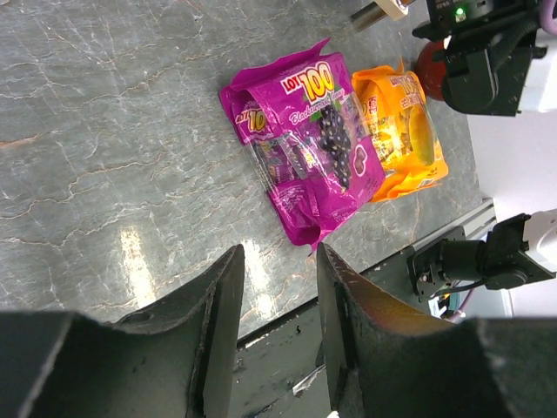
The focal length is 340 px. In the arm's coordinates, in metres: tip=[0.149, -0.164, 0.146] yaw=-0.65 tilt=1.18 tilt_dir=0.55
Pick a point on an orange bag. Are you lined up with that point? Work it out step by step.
Orange bag: at (392, 96)
Where the gripper would land if lowered straight down: (158, 257)
Offset right in the picture ~ 0.233 m
Offset up in the picture ~ 0.183 m
Picture right, in the arm's axes = (cos(yaw), sin(yaw)) = (cos(-0.65), sin(-0.65)) = (0.796, -0.605)
Picture up, in the arm's axes = (-sin(yaw), cos(yaw)) = (0.605, 0.796)
Move = offset right * picture right + offset up * picture up = 0.233 * (0.796, -0.605) + 0.183 * (0.605, 0.796) = (0.296, 0.005) m
New position = tip + move = (0.149, -0.164) + (0.296, 0.005) = (0.445, -0.159) m
Distance to move = sqrt(0.296**2 + 0.005**2) = 0.296 m
Lined up (within 0.02 m)? 0.296 >= 0.02, so no
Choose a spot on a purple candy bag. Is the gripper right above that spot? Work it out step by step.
Purple candy bag: at (292, 109)
Where the gripper would land if lowered straight down: (158, 257)
Offset right in the picture ~ 0.087 m
Offset up in the picture ~ 0.124 m
Picture right, in the arm's axes = (cos(yaw), sin(yaw)) = (cos(-0.65), sin(-0.65)) = (0.796, -0.605)
Picture up, in the arm's axes = (-sin(yaw), cos(yaw)) = (0.605, 0.796)
Move = offset right * picture right + offset up * picture up = 0.087 * (0.796, -0.605) + 0.124 * (0.605, 0.796) = (0.144, 0.046) m
New position = tip + move = (0.149, -0.164) + (0.144, 0.046) = (0.293, -0.118) m
Distance to move = sqrt(0.144**2 + 0.046**2) = 0.151 m
Lined up (within 0.02 m)? 0.151 >= 0.02, so no
